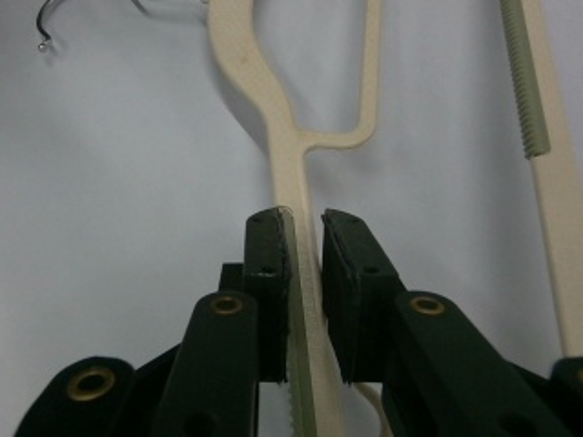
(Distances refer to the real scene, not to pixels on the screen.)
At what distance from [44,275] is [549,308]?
0.161 m

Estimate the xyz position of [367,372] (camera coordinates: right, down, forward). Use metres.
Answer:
(0.014, 0.029, 0.077)

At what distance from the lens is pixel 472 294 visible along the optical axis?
12.5 centimetres

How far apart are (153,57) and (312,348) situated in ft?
0.468

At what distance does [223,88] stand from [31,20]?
104 millimetres

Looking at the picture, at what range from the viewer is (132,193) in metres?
0.141

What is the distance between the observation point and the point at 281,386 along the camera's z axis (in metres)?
0.095

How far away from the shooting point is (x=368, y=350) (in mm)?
75

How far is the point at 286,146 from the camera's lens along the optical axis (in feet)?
0.384

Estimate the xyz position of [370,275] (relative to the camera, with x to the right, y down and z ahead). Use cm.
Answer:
(1.4, 1.0, 7.2)

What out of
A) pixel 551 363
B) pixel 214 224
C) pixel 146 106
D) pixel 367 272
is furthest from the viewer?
pixel 146 106

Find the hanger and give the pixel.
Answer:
(265, 82)

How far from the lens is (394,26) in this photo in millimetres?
171

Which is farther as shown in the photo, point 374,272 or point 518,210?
point 518,210

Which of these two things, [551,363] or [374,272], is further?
[551,363]

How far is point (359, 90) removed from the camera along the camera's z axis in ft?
0.504

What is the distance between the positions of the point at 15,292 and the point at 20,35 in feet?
0.408

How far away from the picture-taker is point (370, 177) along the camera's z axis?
14.2 centimetres
